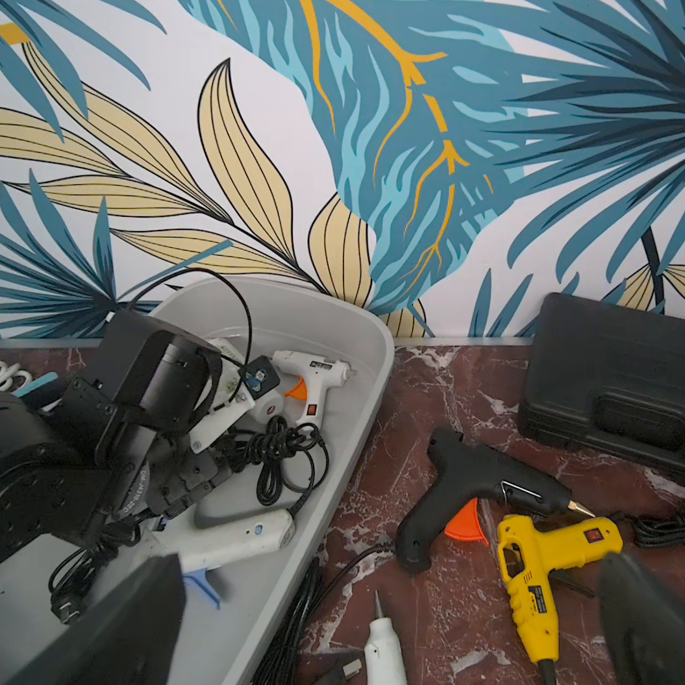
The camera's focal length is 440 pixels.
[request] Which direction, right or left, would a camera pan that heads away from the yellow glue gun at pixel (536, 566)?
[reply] left
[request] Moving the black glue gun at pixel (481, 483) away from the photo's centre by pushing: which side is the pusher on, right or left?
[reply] left
